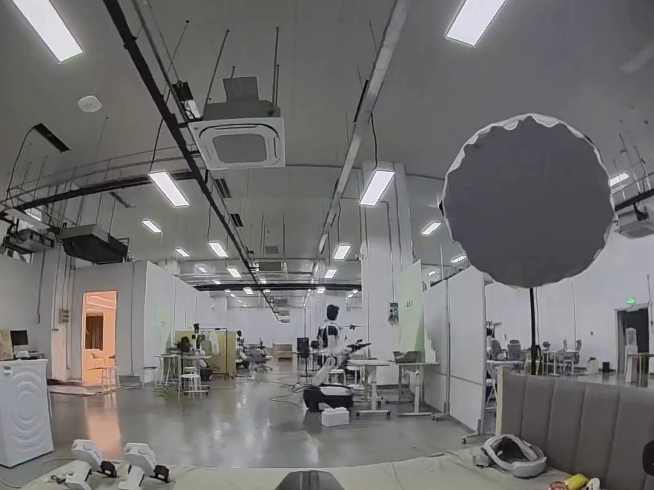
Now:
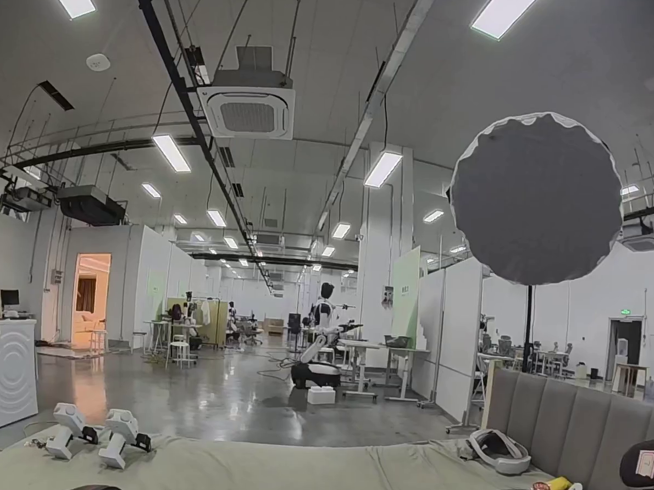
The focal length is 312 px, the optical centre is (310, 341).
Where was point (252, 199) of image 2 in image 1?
[251, 227]
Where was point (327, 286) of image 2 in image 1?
[333, 308]
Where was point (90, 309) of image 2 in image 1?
[99, 346]
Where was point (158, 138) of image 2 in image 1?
[154, 174]
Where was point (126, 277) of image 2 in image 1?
[133, 312]
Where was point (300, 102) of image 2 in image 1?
[290, 129]
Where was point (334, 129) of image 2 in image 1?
[326, 152]
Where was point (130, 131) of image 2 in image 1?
[126, 169]
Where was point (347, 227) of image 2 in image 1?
[347, 247]
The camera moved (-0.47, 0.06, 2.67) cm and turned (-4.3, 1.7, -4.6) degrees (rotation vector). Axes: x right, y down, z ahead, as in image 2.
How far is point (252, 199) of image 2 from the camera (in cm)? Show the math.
Same point in image 1: (251, 227)
Lens distortion: too large to triangulate
Estimated depth ≈ 814.6 cm
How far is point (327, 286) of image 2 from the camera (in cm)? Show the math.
Same point in image 1: (333, 308)
Lens distortion: small
Corrected for the turn = (333, 308) rotated by (4.3, -1.7, 4.6) degrees = (327, 286)
Shift in x = 327 - 327 = 0 px, too small to triangulate
Estimated depth ≈ 467.5 cm
